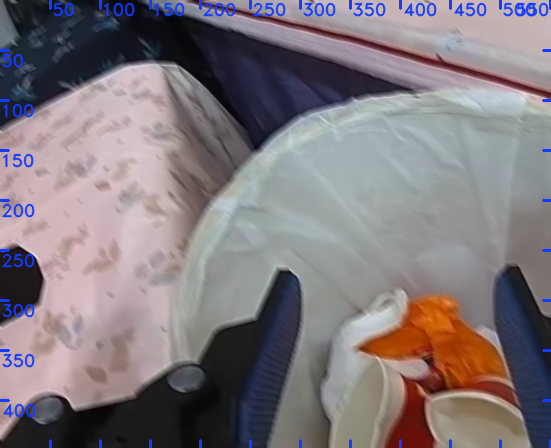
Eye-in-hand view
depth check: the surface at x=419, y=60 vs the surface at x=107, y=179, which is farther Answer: Probably the surface at x=107, y=179.
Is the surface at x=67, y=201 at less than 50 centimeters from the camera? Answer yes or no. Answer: Yes
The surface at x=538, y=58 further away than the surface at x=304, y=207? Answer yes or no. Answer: No
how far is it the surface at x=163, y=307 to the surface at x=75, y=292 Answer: 7.7 centimeters or so.
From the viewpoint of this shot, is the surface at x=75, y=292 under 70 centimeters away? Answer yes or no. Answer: Yes
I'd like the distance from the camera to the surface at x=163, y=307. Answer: 26.0 centimeters or so.
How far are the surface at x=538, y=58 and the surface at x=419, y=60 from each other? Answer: My estimate is 8.4 centimeters.
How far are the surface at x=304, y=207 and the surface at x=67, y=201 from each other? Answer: I'd say 19.1 centimeters.
